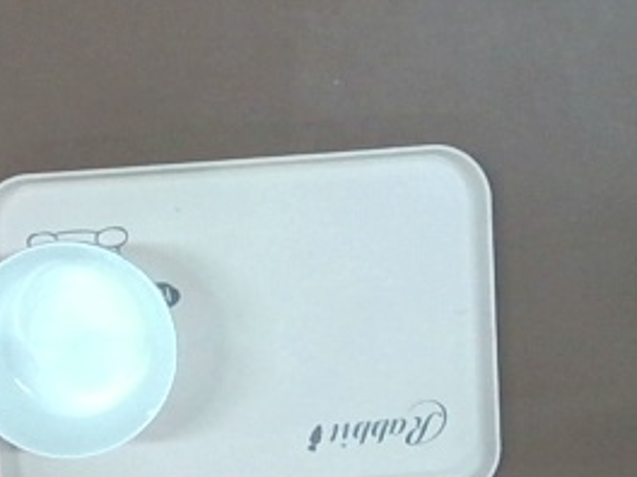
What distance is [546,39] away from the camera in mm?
583

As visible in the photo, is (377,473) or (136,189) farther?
(377,473)

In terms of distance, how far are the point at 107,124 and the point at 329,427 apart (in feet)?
0.747

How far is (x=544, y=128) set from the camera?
588 millimetres

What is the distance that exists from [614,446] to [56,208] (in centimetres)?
37.6

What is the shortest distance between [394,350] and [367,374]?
0.022 metres

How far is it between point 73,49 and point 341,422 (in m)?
0.276

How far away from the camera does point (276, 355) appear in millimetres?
569

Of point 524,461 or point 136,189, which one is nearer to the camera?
point 136,189

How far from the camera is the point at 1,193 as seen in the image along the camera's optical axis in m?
0.531

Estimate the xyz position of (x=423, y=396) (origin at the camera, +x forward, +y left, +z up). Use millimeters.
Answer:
(586, -63, -97)

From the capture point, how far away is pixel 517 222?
590 millimetres

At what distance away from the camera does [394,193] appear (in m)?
0.572

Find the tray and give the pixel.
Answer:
(370,290)

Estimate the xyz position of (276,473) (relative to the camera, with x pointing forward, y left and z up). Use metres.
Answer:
(0.574, 0.027, -0.144)

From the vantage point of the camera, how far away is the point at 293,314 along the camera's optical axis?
22.37 inches

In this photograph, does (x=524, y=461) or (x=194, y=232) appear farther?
(x=524, y=461)

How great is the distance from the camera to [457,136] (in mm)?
578
